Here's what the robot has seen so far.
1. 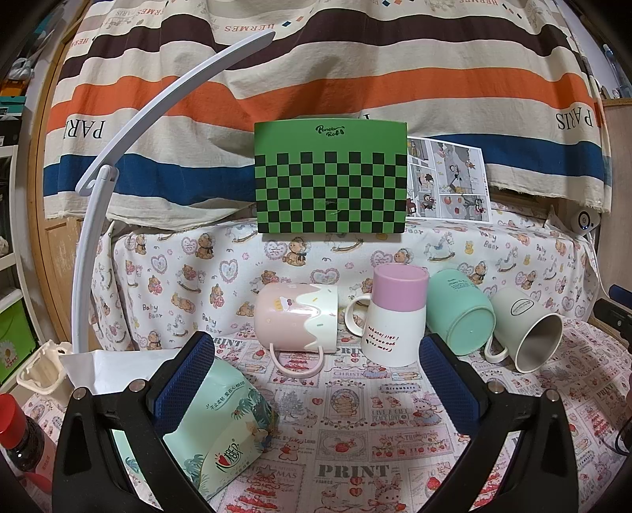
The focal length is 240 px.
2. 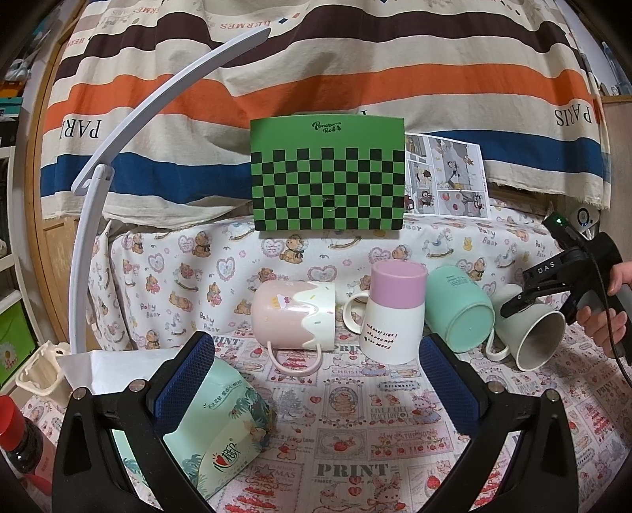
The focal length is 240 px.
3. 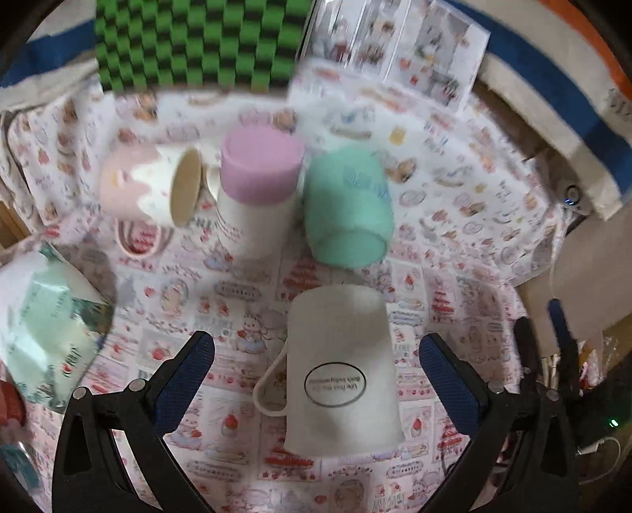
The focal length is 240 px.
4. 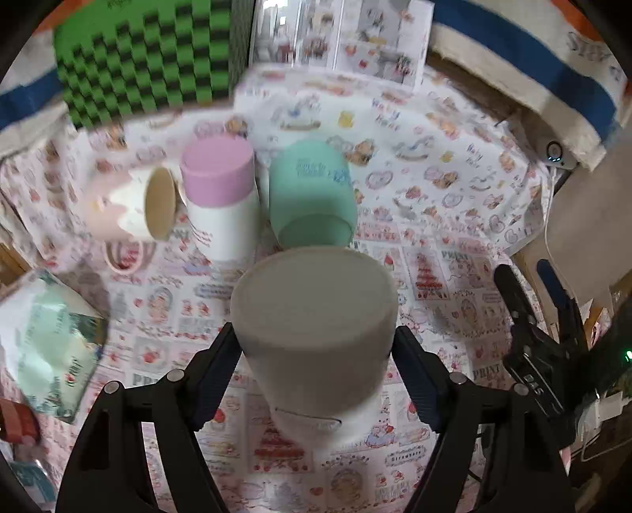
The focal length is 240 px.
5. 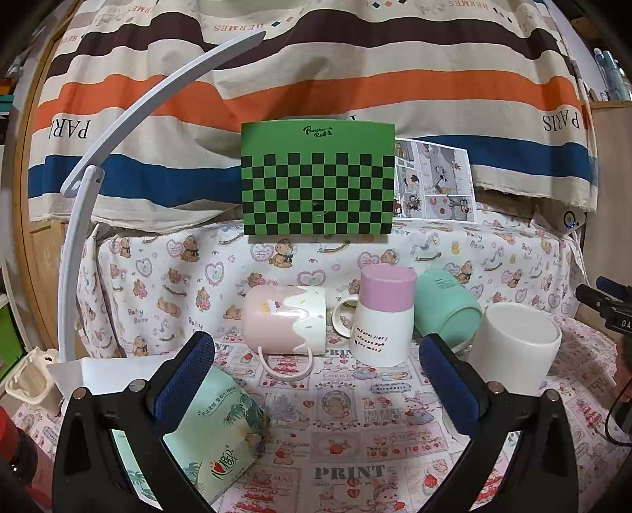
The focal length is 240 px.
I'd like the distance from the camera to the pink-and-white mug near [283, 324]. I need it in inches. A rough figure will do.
~10 inches
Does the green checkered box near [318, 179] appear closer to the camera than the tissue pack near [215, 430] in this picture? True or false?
false
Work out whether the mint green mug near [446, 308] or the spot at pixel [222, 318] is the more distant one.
the spot at pixel [222, 318]
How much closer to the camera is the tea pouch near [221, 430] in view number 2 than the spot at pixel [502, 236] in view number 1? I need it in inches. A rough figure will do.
6 inches
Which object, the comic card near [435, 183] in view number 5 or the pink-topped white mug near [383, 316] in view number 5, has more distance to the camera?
the comic card
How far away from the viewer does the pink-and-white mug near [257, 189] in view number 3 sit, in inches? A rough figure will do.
~7 inches
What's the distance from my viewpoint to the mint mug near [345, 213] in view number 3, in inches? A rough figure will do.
~8 inches
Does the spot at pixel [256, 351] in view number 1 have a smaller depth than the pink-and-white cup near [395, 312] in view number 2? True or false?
false
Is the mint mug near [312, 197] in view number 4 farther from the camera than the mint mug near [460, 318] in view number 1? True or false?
false
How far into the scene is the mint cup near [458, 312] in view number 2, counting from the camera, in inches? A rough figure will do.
~9 inches
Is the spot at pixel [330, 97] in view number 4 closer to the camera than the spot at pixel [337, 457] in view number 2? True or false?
false
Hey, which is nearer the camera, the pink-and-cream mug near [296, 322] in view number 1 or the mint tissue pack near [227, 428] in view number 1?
the mint tissue pack
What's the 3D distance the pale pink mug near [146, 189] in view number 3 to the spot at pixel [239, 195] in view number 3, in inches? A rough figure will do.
~3 inches
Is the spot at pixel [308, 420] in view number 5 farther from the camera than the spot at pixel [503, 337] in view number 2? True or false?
false
